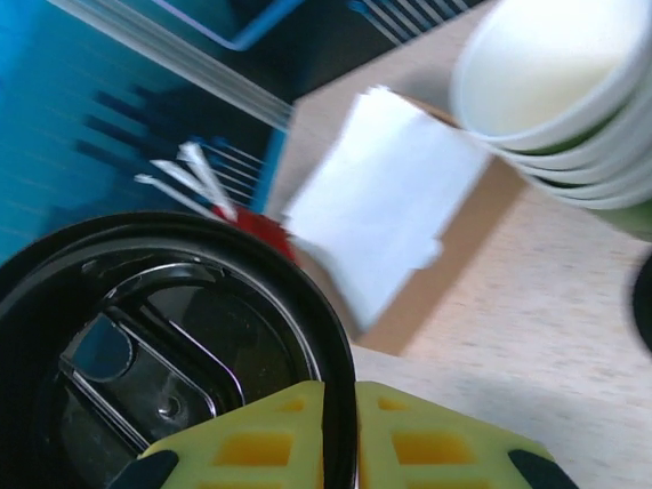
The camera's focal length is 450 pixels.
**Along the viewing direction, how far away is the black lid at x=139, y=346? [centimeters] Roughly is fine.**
11

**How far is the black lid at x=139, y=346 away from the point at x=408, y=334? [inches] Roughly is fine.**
13

